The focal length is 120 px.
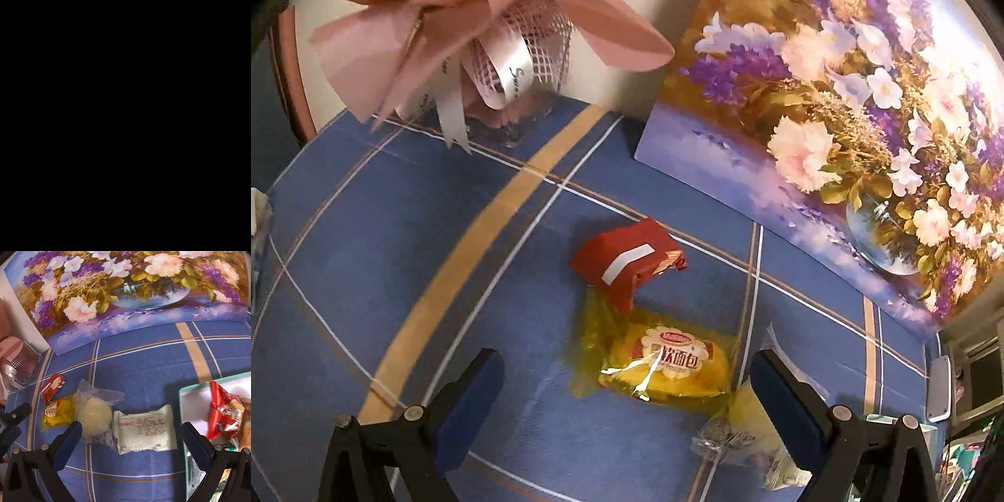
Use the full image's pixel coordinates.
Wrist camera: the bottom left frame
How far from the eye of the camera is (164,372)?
0.195m

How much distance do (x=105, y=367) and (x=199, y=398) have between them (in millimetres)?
183

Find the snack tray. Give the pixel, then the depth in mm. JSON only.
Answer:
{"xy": [183, 392], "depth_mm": 145}

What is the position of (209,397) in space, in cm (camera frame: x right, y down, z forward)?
(12.7, 2.9, 14.6)

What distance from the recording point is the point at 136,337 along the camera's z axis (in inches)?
10.12

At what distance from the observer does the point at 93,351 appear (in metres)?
0.282

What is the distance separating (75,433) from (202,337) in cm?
27.2

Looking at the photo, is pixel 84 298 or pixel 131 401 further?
pixel 84 298

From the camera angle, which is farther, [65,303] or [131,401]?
[65,303]

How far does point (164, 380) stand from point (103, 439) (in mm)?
139

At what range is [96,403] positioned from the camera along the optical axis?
0.164 m

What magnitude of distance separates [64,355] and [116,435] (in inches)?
11.33

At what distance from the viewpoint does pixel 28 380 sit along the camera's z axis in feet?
1.131

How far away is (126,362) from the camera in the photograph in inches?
9.06

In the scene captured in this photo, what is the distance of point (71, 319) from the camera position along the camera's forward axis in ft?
0.813

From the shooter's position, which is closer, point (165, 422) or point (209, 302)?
point (165, 422)

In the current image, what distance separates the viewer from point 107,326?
266mm

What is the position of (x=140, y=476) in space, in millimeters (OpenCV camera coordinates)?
(21, 144, 125)

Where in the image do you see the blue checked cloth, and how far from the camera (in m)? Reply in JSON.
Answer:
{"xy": [148, 359], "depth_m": 0.218}
